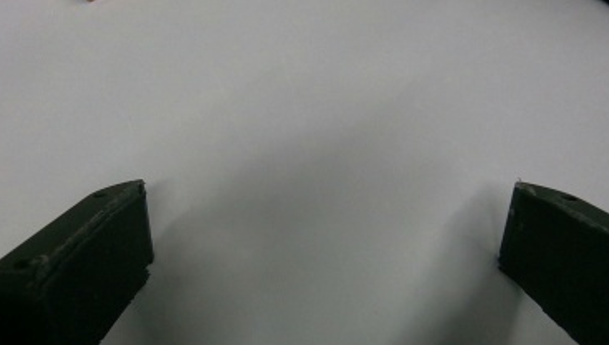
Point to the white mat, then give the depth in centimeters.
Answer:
(316,111), 12.3 centimeters

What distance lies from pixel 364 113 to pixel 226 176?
0.051 m

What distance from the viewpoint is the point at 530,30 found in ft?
0.463

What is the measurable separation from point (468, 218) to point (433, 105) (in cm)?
4.0

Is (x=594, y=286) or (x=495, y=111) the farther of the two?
(x=495, y=111)

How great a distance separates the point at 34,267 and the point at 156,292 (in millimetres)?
48

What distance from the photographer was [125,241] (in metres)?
0.074

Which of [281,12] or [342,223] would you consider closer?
[342,223]

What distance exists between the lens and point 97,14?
0.451ft

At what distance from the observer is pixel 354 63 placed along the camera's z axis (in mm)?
131

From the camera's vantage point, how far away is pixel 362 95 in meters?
0.126

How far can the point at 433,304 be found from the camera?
0.099 m

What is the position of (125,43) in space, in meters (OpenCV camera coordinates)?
(-0.067, -0.048, 0.132)

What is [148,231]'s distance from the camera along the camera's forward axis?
0.085m

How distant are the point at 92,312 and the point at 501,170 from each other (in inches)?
4.60

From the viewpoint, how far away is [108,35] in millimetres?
133

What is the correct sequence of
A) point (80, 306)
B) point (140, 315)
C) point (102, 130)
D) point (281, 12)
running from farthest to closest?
point (281, 12)
point (102, 130)
point (140, 315)
point (80, 306)

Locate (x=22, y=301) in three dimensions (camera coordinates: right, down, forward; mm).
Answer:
(-42, 19, 52)
